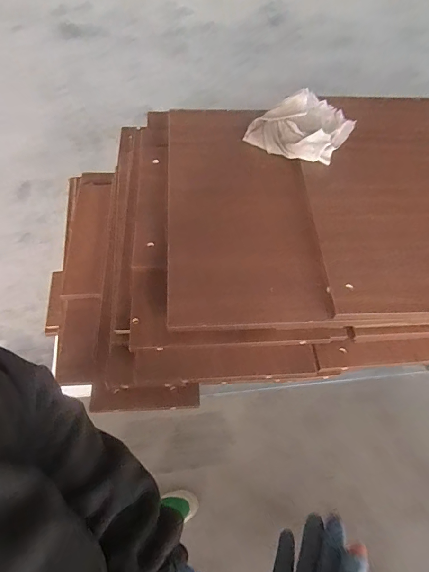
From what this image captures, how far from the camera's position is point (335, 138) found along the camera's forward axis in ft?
2.615

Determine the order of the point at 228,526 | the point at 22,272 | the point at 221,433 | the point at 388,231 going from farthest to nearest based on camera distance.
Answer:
the point at 22,272 > the point at 221,433 > the point at 228,526 > the point at 388,231

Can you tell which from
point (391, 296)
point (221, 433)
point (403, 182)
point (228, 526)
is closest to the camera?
point (391, 296)

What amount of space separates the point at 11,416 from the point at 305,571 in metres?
0.337

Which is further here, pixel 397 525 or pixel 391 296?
pixel 397 525

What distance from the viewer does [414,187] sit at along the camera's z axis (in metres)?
0.765

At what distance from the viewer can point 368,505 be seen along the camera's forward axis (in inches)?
54.80

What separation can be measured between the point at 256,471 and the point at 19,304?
1.255 metres

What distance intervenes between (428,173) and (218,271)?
21.17 inches

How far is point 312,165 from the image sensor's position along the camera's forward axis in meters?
0.761

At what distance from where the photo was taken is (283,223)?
2.299 ft

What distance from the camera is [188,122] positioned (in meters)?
0.847

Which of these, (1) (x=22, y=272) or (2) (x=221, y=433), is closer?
(2) (x=221, y=433)

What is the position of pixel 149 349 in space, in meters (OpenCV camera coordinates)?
(-0.114, 0.112, 0.636)

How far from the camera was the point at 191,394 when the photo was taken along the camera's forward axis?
674mm

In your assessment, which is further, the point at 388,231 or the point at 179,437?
the point at 179,437

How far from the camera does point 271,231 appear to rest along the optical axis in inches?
27.23

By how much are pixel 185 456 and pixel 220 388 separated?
1.106 ft

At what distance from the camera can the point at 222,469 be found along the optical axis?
52.33 inches

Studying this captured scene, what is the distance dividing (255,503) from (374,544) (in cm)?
44.9

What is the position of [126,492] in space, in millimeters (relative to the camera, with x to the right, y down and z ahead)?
(-85, 198, 349)

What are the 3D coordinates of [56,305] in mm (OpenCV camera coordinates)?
(-432, 52, 988)

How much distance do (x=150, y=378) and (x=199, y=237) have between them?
0.270 meters
